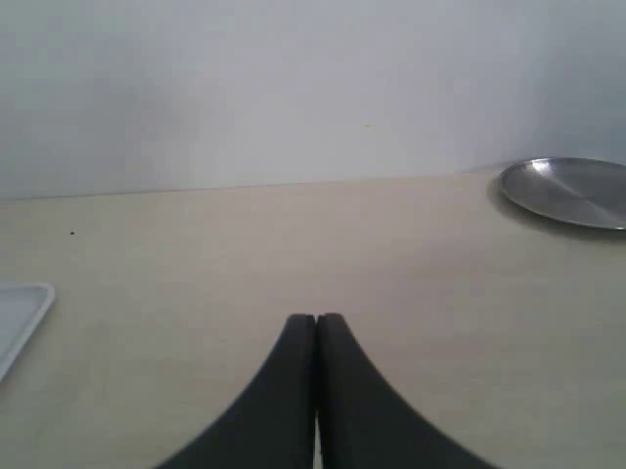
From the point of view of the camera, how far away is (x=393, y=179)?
26.67 inches

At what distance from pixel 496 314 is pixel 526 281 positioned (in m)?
0.062

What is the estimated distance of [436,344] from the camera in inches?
15.39

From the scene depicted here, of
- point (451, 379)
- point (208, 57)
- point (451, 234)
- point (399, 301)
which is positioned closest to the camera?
point (451, 379)

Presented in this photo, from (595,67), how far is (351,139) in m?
0.311

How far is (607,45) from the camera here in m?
0.588

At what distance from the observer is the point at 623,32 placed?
580 millimetres

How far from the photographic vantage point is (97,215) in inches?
24.26

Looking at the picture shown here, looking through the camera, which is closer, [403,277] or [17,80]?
[403,277]

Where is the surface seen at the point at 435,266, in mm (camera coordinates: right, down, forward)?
(125, 52, 487)

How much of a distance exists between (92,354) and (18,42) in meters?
0.404

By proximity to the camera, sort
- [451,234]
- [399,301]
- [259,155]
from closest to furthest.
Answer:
[399,301] → [451,234] → [259,155]

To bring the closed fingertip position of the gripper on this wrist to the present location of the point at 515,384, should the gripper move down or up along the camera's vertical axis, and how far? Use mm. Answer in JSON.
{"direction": "down", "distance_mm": 89}

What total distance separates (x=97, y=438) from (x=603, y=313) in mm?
409

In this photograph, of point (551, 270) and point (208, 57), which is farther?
point (208, 57)

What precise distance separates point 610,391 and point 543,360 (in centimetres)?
4.7

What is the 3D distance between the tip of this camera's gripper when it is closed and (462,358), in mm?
292

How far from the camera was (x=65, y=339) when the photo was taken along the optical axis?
415 millimetres

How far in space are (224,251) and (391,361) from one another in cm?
23.2

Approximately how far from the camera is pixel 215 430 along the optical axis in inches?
2.75

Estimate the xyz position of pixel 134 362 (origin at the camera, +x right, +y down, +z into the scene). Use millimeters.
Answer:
(-142, 119, 389)

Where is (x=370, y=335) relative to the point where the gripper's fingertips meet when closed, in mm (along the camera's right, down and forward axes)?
(48, 67, 283)

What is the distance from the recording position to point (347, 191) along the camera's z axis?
64.6 cm

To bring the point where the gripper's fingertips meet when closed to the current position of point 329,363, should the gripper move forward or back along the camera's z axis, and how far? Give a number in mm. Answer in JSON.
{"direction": "back", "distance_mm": 28}

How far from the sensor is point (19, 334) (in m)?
0.416

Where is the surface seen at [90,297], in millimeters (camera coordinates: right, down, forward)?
(-212, 79, 466)

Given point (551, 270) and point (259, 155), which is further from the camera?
point (259, 155)
